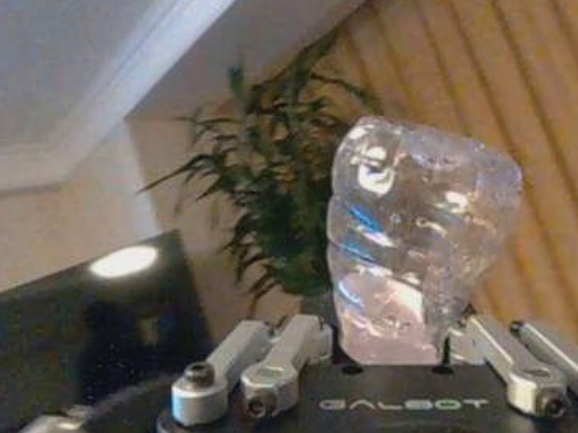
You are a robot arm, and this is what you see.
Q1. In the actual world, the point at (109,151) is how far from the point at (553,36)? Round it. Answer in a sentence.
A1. In the real scene, the point at (109,151) and the point at (553,36) are separated by 2.1 m, point to point.

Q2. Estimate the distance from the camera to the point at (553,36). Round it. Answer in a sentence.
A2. The image puts the point at (553,36) at a depth of 2.1 m.

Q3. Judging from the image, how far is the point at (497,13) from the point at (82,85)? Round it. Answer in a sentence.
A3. The vector from the point at (497,13) to the point at (82,85) has a length of 1.9 m.

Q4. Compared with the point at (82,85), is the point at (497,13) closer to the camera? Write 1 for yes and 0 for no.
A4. 1

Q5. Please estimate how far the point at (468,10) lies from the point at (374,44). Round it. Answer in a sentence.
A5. The distance from the point at (468,10) to the point at (374,44) is 0.5 m.

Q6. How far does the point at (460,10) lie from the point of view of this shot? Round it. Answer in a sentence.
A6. The point at (460,10) appears at a camera distance of 2.4 m.

